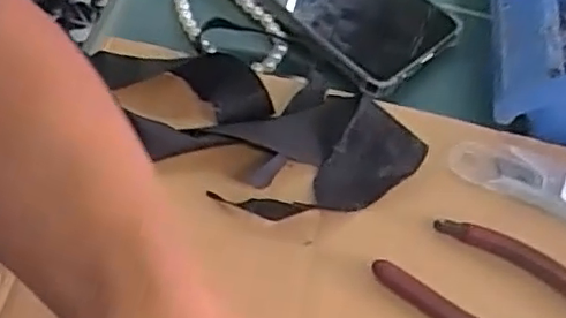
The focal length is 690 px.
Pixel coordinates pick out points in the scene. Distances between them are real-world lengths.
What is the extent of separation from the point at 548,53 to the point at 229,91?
0.512 feet

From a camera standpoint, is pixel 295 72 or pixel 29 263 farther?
pixel 295 72

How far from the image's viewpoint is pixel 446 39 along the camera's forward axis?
0.41 metres

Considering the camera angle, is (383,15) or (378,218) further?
(383,15)

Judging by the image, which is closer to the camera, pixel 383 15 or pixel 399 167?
pixel 399 167

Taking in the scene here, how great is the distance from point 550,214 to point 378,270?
0.09 metres

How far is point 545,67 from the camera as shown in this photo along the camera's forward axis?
360 mm

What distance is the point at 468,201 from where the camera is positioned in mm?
337

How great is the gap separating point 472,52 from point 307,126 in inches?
5.25

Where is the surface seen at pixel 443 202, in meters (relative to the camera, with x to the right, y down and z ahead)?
(0.072, 0.020, 0.334)

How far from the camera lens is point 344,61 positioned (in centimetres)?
38.0

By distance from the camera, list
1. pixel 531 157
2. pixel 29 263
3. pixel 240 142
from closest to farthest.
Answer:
1. pixel 29 263
2. pixel 240 142
3. pixel 531 157

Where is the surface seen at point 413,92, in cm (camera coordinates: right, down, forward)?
(6.7, -3.5, 38.7)

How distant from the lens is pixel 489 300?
318 mm

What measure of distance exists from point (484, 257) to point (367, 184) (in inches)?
2.33

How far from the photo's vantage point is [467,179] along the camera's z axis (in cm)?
34.2

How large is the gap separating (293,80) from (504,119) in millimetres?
105

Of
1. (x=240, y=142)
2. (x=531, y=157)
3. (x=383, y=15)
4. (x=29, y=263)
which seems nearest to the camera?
(x=29, y=263)

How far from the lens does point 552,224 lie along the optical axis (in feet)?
1.11

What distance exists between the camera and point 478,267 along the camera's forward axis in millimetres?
323

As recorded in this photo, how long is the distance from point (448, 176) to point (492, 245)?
0.04m

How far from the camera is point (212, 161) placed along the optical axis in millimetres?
323

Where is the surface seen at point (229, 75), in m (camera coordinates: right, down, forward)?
(-0.026, -0.040, 0.334)
